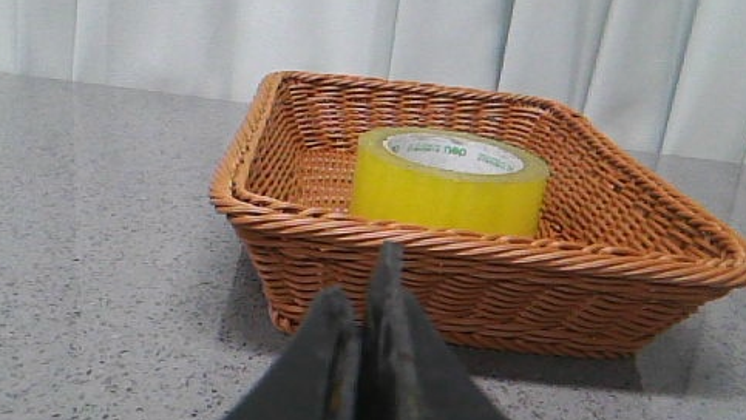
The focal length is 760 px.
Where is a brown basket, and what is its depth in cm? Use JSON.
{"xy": [626, 257], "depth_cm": 31.1}
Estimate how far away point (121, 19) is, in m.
0.753
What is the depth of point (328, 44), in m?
0.772
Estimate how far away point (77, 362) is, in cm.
30.2
